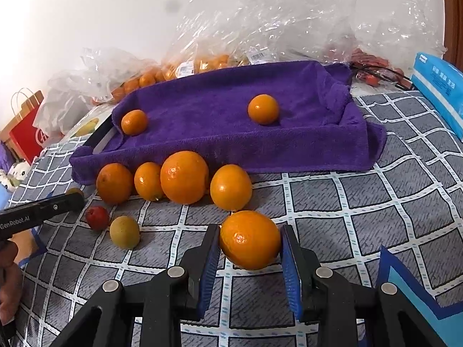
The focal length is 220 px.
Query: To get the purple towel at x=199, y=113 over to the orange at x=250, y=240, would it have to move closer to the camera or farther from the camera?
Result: Closer
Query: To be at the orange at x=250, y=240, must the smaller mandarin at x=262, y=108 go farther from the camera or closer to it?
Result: Closer
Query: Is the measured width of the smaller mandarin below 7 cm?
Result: Yep
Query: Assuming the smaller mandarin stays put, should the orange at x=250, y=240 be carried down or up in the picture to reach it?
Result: Up
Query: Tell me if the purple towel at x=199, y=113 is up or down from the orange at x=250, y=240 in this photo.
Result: Up
